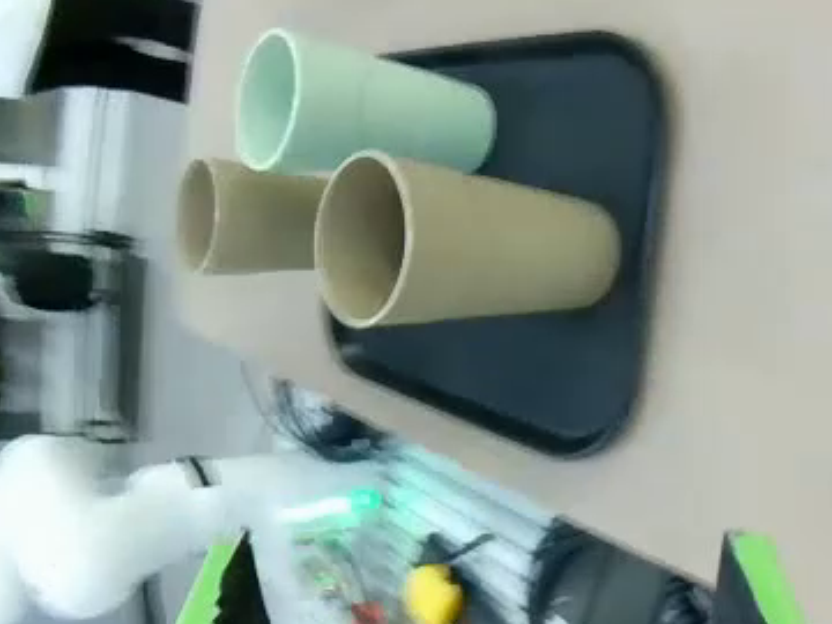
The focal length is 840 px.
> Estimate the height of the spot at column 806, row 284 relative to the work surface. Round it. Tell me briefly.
It's 0 centimetres up.
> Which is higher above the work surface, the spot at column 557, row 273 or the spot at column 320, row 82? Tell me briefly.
It's the spot at column 320, row 82.
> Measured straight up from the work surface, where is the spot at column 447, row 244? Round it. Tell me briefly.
Its height is 14 centimetres.
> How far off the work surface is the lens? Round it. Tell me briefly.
It's 38 centimetres up.
